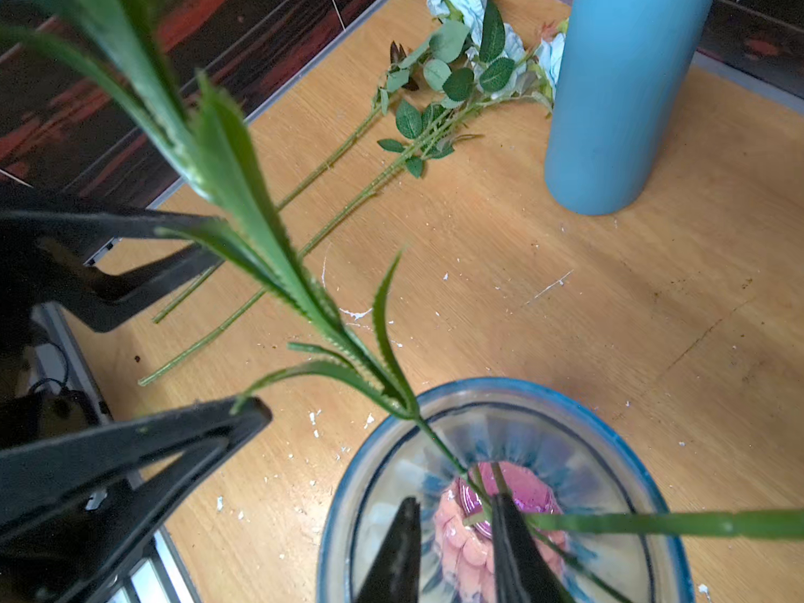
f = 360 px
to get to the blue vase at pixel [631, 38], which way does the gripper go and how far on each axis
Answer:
11.3 centimeters to the right, then 12.9 centimeters up, then 20.9 centimeters forward
